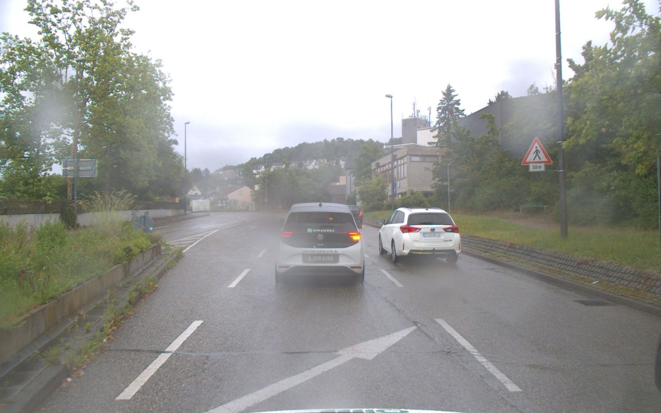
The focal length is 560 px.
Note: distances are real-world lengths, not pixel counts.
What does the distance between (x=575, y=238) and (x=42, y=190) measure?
29.7 m

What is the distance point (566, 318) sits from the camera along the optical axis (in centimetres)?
765

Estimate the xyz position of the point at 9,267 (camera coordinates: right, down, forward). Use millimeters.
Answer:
(-3785, 710, 6445)

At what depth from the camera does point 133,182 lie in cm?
4666

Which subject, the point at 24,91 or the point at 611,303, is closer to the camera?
the point at 611,303

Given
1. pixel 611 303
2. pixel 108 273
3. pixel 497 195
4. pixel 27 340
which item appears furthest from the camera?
pixel 497 195

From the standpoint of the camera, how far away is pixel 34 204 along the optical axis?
29259mm

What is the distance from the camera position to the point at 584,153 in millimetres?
35289

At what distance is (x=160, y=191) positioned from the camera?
61952 millimetres

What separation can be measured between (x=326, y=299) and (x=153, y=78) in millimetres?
40990

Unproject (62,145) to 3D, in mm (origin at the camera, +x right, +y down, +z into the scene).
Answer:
(-22756, -4590, 46279)

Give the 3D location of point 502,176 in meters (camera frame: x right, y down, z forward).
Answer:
(13.34, -2.00, 44.45)

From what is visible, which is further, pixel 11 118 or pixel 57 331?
pixel 11 118

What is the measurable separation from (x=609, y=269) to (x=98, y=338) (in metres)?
9.17

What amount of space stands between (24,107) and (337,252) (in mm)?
44915

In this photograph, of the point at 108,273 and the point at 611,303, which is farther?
the point at 611,303

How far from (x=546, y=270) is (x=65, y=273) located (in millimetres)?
9578

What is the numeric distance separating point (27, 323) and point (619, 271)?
969 centimetres

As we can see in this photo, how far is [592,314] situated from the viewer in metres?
8.09

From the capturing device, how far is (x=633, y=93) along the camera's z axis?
14244 millimetres

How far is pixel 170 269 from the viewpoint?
42.6 feet

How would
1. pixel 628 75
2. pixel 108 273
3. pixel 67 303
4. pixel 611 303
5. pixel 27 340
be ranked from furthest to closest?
pixel 628 75, pixel 611 303, pixel 108 273, pixel 67 303, pixel 27 340

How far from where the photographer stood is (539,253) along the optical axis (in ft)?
47.1
